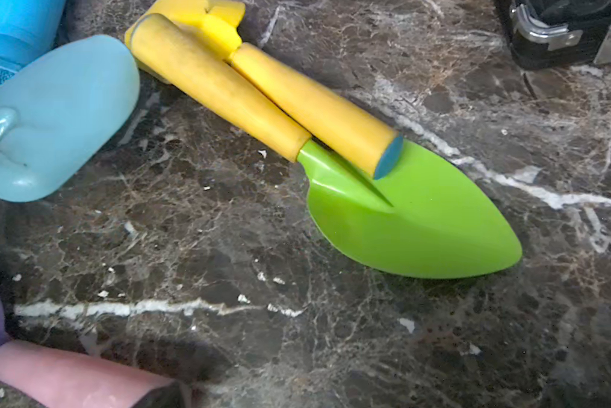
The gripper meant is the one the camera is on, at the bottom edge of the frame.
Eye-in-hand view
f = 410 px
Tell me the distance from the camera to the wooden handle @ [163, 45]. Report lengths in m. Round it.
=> 0.22 m
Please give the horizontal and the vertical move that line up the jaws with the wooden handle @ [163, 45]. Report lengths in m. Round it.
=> Left by 0.11 m, up by 0.05 m
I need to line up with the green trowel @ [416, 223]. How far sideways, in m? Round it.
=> Right by 0.03 m
